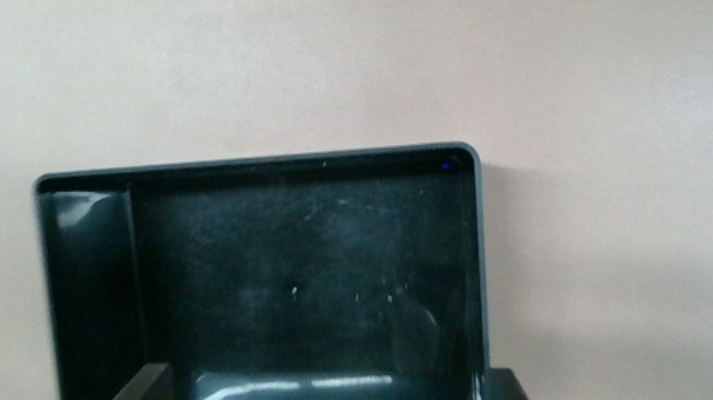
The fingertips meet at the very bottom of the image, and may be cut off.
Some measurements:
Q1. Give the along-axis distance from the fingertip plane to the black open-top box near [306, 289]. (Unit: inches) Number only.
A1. 11.2

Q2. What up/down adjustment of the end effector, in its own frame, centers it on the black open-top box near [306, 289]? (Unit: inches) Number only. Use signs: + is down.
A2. 2.3

